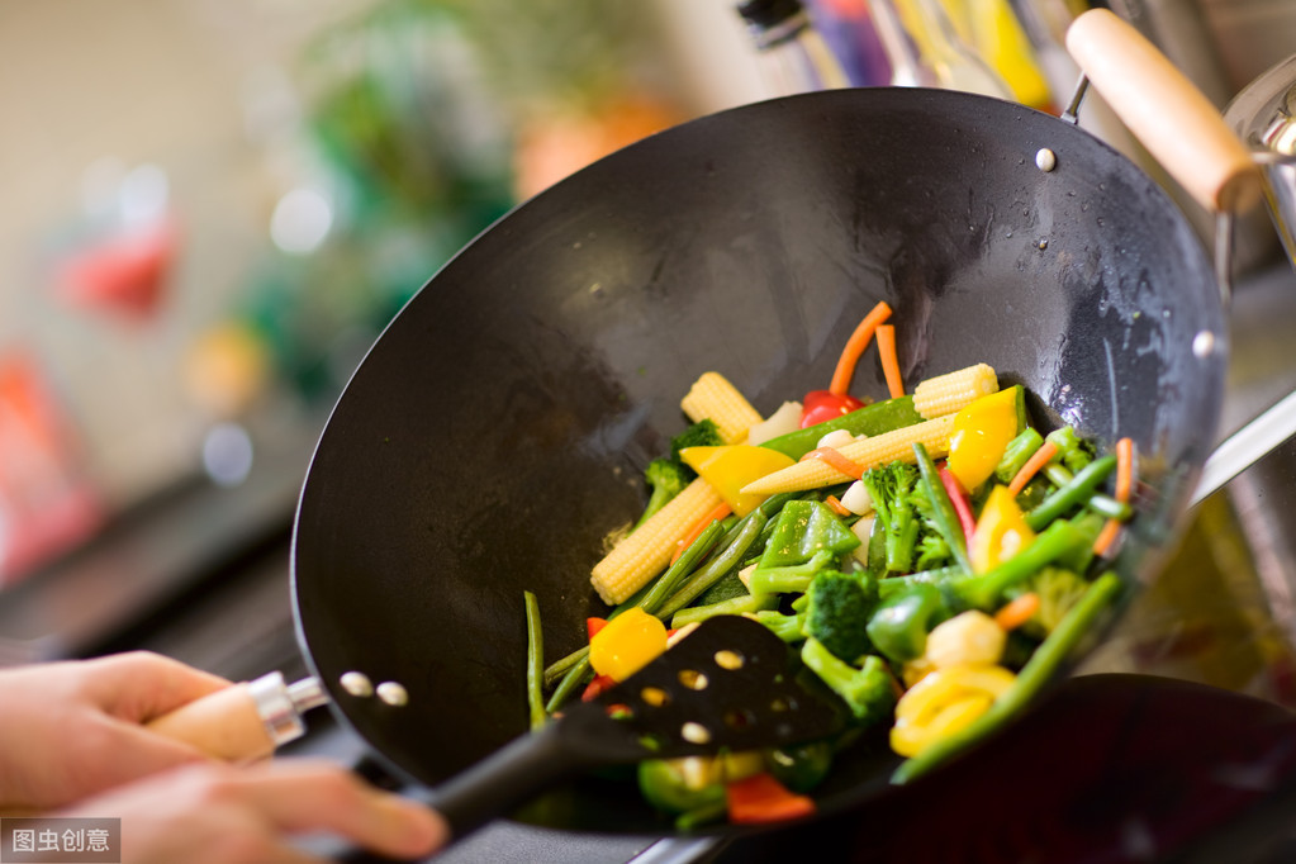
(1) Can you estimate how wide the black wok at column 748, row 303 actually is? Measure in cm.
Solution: Roughly 37.1 cm.
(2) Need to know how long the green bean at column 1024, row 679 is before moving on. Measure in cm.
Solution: I'd say 8.8 cm.
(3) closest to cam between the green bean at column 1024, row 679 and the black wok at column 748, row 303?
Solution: The green bean is closest.
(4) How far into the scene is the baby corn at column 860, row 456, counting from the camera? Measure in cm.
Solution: Depth: 59.1 cm.
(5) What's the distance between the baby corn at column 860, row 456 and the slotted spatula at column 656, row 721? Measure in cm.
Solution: About 15.6 cm, straight-line.
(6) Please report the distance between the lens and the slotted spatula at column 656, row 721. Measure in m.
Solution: 0.481 m.
